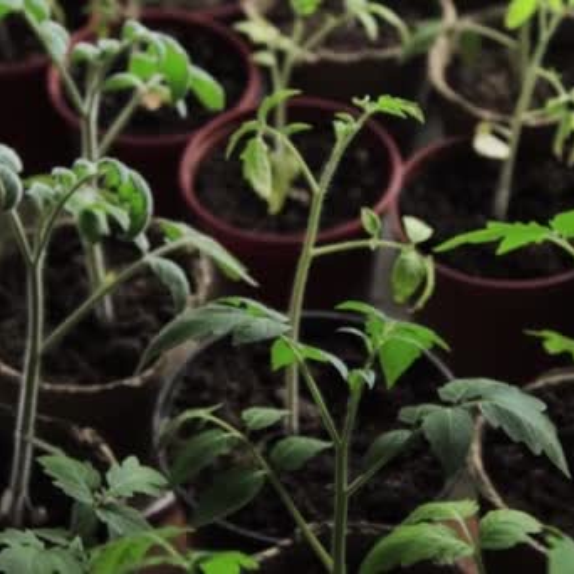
### Camera distance of the round pot rim at (x=168, y=408)?
approximately 67 cm

### How long is the round pot rim at (x=168, y=408), as best you can tell?
approximately 10 cm

### How long do you think the plant stem at (x=26, y=401) is?
approximately 9 cm

